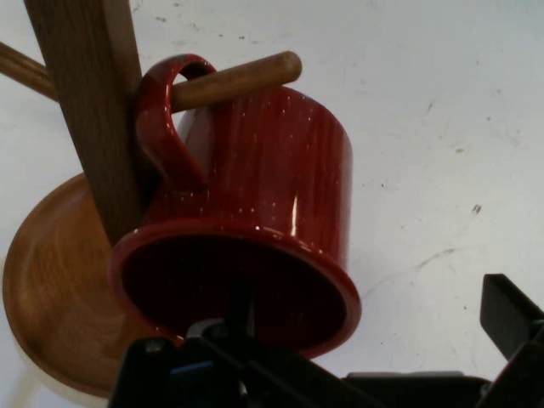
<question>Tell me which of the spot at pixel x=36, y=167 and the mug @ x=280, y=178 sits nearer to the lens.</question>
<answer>the mug @ x=280, y=178</answer>
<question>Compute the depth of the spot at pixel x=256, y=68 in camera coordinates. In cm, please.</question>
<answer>around 16 cm</answer>
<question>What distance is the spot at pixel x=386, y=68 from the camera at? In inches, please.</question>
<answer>around 17 in</answer>
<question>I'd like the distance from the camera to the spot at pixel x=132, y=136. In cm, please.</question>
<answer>around 19 cm</answer>
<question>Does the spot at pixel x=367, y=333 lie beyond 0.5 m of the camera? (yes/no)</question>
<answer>no</answer>
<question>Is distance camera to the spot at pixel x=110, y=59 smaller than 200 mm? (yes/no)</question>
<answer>yes</answer>
